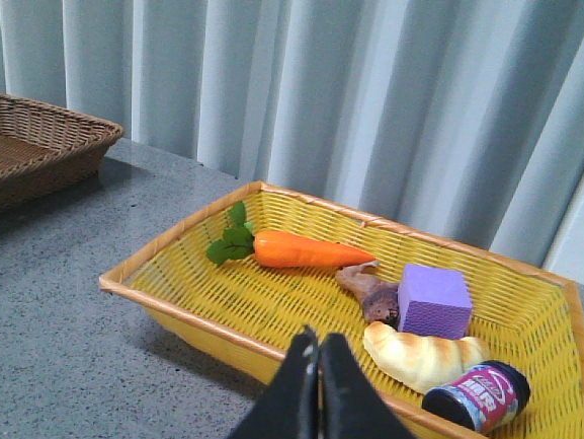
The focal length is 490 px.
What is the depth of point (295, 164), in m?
0.80
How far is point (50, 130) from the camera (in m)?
0.73
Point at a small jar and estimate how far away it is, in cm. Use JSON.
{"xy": [483, 400], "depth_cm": 36.6}
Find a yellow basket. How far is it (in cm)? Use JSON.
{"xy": [240, 311], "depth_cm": 48.8}
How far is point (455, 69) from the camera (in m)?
0.68
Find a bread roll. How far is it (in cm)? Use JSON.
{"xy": [424, 362], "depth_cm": 41.9}
